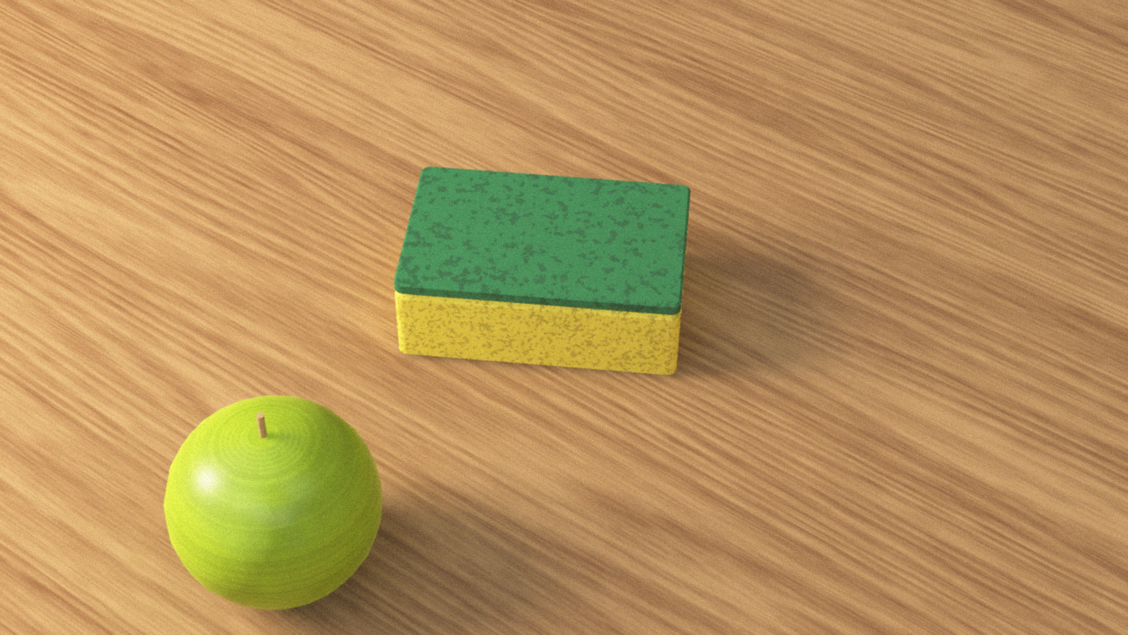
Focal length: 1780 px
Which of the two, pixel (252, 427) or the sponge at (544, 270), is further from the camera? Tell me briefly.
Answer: The sponge at (544, 270) is further.
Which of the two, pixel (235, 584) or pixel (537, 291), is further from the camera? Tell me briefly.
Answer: Pixel (537, 291) is further.
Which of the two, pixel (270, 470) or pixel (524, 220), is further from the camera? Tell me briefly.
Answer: Pixel (524, 220) is further.
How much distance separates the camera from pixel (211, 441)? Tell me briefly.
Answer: Depth: 60.2 centimeters.
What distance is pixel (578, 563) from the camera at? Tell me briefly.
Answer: 64.9 centimeters from the camera.
